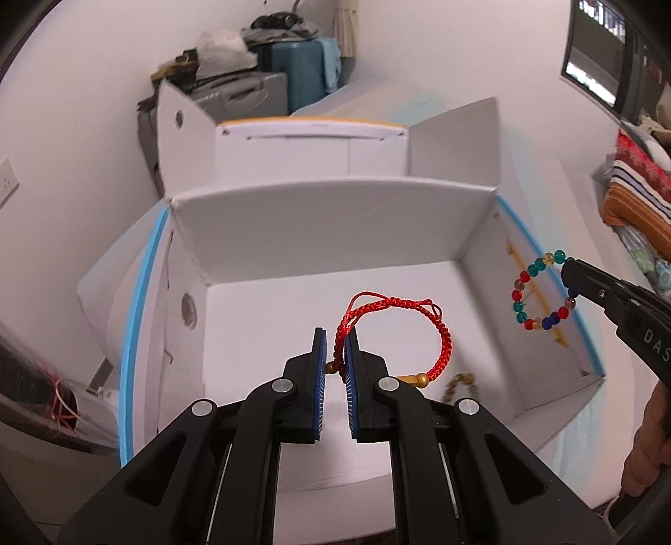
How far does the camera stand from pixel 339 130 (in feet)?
1.289

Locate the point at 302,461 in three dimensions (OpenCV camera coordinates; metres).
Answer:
(-0.027, 0.158, 0.177)

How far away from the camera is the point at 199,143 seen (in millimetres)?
267

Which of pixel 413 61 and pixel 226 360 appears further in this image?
pixel 413 61

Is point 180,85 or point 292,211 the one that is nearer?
point 292,211

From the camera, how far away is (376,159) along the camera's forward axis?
0.426 meters

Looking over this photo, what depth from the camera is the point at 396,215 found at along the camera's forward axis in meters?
0.247

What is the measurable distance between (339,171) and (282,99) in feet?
1.757

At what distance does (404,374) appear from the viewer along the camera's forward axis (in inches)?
9.10

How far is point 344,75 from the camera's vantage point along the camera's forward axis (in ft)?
3.324

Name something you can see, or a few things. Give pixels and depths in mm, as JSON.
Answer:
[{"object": "box", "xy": [336, 227], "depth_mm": 245}]

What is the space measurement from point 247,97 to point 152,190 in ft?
1.399

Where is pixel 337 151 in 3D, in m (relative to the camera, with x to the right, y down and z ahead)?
(0.007, -0.213, 0.408)

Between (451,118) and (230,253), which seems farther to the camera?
(451,118)

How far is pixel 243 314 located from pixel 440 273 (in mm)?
241

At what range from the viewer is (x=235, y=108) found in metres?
0.547

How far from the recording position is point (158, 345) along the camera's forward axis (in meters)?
0.140

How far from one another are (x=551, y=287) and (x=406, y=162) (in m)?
0.350
